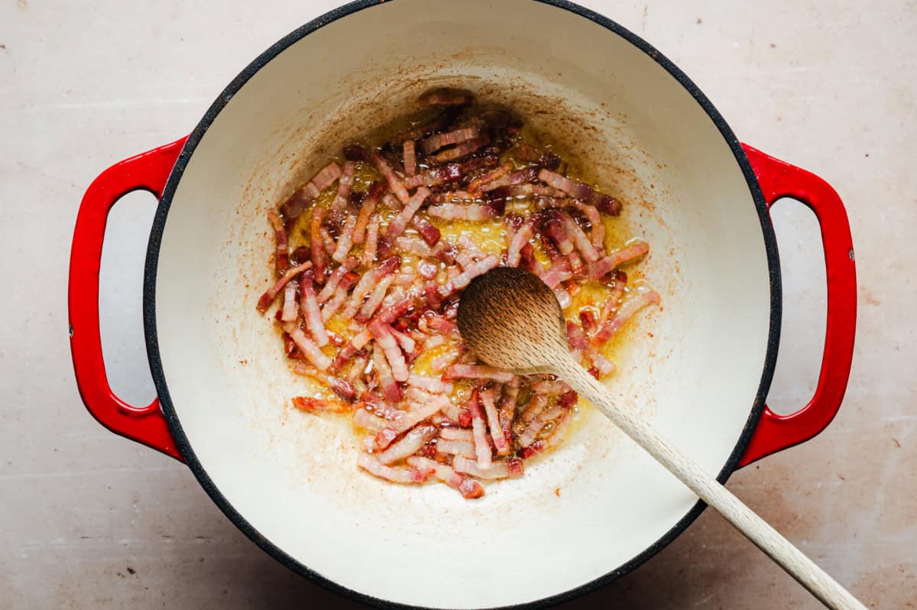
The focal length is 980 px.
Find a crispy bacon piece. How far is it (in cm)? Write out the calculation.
Location: (393, 472)
Edges: (357, 463), (426, 477)
Apparent span = √((426 - 357)² + (477 - 463)²) = 70 px
Physical span ≈ 3.4 cm
Distance = focal length × physical span / apparent span = 980 × 3.4 / 70 = 47.6 cm
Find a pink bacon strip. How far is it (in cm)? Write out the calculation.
Location: (448, 476)
Edges: (409, 457), (483, 494)
Apparent span = √((483 - 409)² + (494 - 457)²) = 83 px
Physical span ≈ 3.9 cm
Distance = focal length × physical span / apparent span = 980 × 3.9 / 83 = 46.0 cm
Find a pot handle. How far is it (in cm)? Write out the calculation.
Location: (87, 297)
Edges: (109, 429), (115, 165)
Apparent span = √((115 - 109)² + (429 - 165)²) = 264 px
Physical span ≈ 10.7 cm
Distance = focal length × physical span / apparent span = 980 × 10.7 / 264 = 39.7 cm
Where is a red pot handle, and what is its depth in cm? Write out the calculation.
Location: (838, 306)
Edges: (808, 439), (813, 174)
Apparent span = √((813 - 808)² + (439 - 174)²) = 265 px
Physical span ≈ 10.9 cm
Distance = focal length × physical span / apparent span = 980 × 10.9 / 265 = 40.3 cm
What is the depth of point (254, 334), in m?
0.455
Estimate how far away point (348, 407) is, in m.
0.468
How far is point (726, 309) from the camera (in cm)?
43.2
